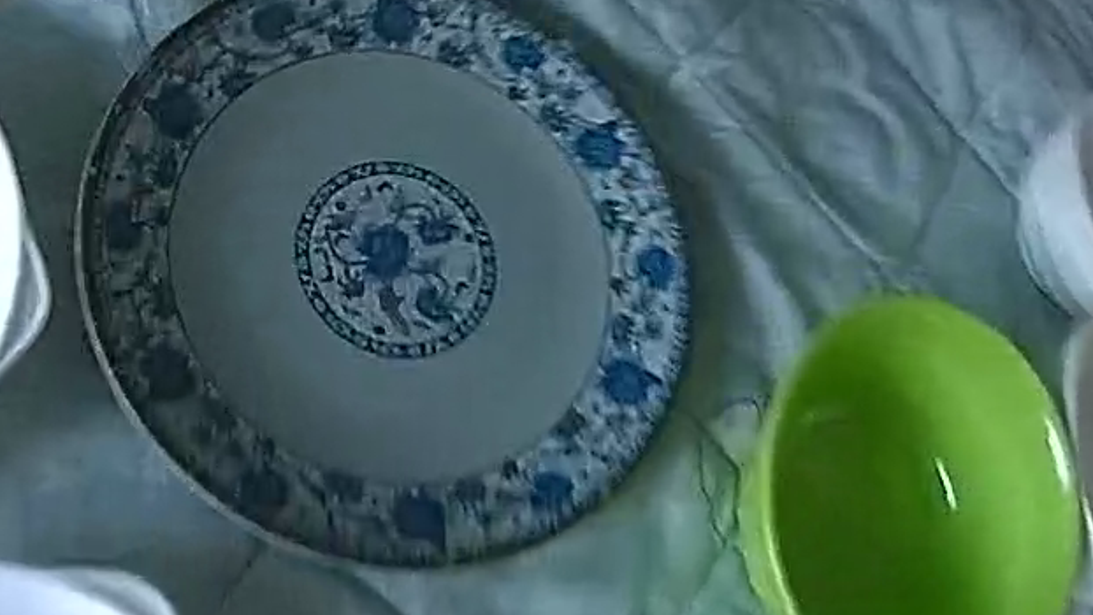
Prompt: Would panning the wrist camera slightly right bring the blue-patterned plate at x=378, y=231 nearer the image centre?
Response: no

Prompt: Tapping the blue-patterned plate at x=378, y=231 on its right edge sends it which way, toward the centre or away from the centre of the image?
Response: away from the centre

